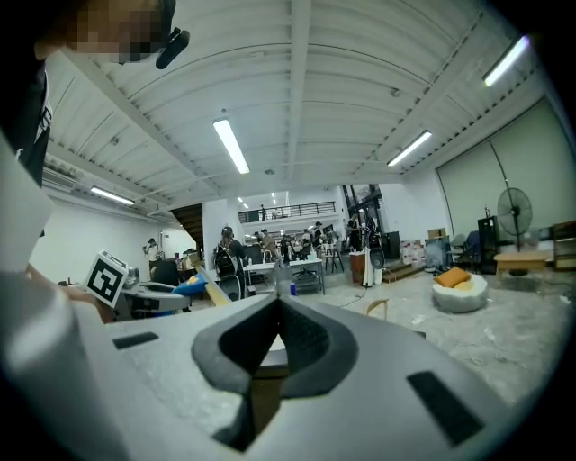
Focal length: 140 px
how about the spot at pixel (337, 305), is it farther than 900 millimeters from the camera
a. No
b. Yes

b. Yes

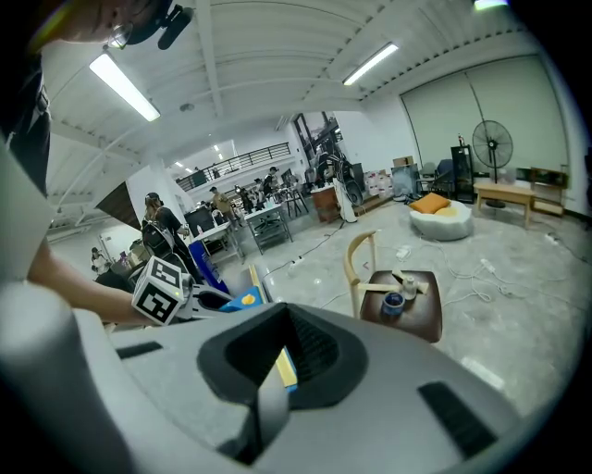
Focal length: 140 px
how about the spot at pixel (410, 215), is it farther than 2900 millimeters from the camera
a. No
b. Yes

a. No

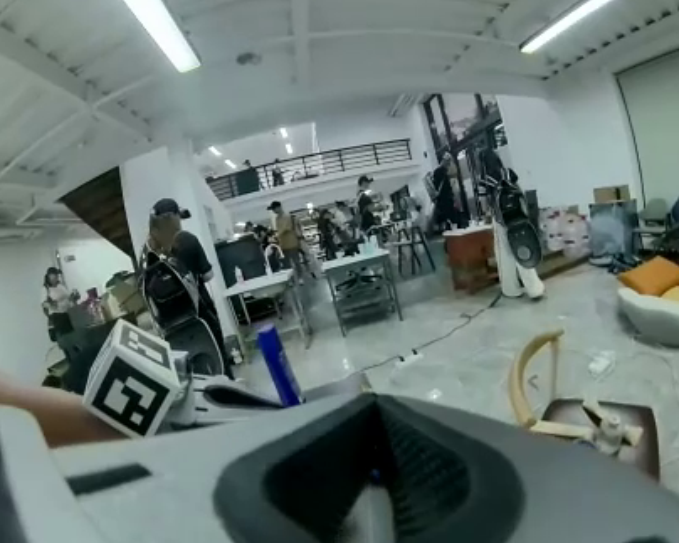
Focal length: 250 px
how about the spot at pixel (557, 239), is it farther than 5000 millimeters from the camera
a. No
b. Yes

a. No

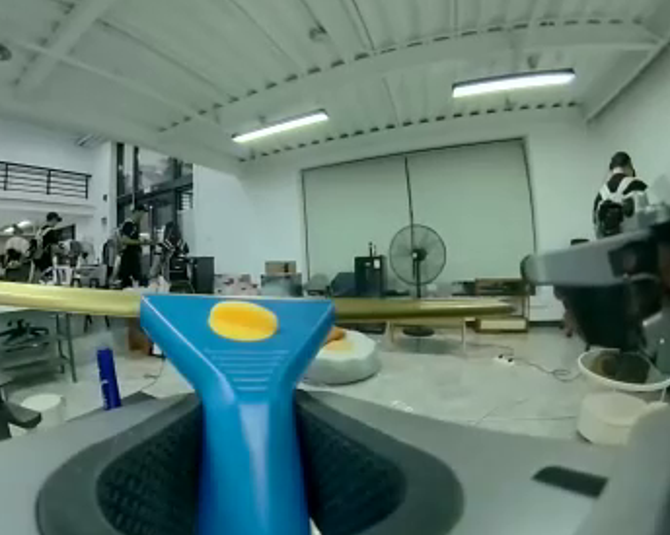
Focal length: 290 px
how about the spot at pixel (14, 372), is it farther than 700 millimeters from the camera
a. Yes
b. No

a. Yes

